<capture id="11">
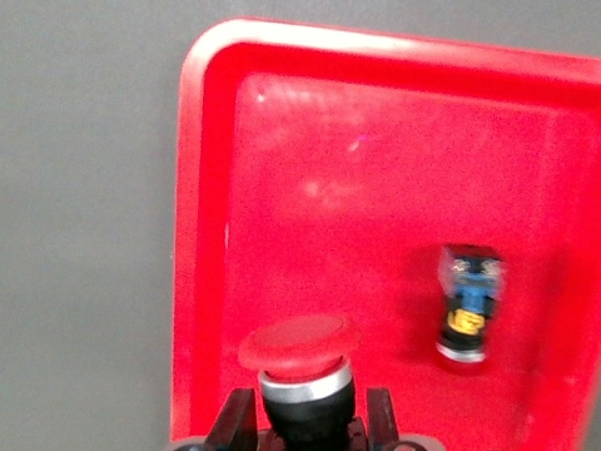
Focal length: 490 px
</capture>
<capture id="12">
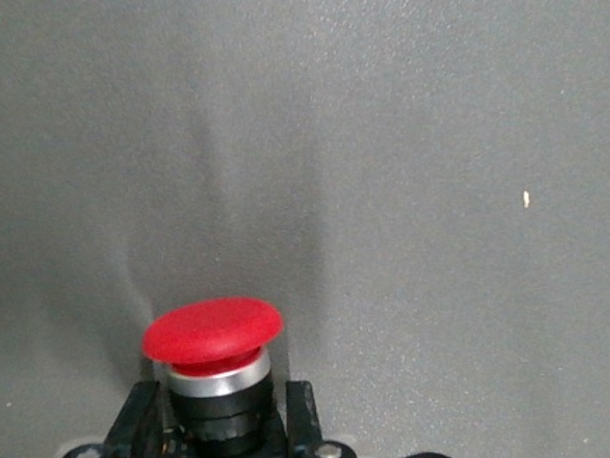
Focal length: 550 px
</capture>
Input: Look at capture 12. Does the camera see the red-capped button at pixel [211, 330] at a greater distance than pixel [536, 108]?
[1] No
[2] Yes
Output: 1
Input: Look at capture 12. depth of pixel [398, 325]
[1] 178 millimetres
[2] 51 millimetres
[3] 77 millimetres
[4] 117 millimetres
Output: 1
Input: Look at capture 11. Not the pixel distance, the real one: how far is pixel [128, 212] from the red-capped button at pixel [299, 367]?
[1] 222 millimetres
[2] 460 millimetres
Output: 1
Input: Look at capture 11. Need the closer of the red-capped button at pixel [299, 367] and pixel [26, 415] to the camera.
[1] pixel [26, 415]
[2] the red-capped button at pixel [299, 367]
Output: 2
